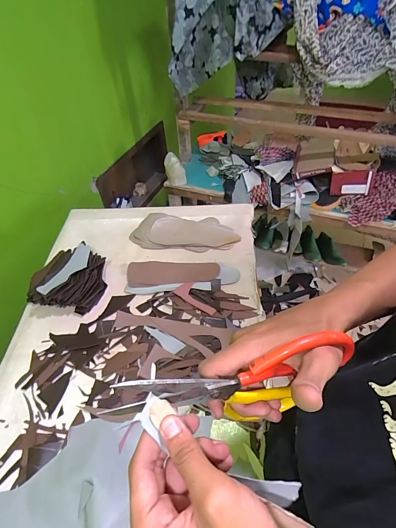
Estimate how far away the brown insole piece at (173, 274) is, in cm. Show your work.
Opposite edges: (126, 275), (220, 269)
Real size ≈ 25.5 cm
Apparent size = √((220 - 126)² + (275 - 269)²) = 94 px
Focal length ≈ 300 px
Depth = focal length × real size / apparent size = 300 × 25.5 / 94 = 81.4 cm
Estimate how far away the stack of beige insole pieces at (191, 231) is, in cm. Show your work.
Opposite edges: (131, 233), (241, 239)
Real size ≈ 33.1 cm
Apparent size = √((241 - 131)² + (239 - 233)²) = 110 px
Depth = focal length × real size / apparent size = 300 × 33.1 / 110 = 90.3 cm
